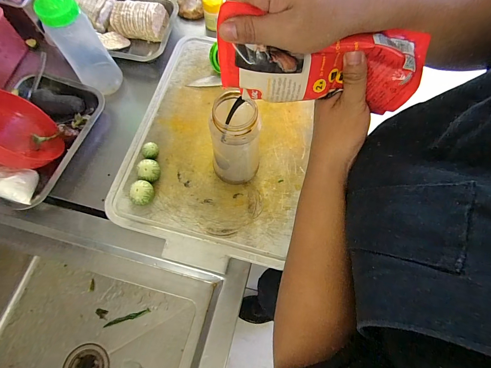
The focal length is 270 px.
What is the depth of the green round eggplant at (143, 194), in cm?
44.2
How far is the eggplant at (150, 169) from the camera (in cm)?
45.9
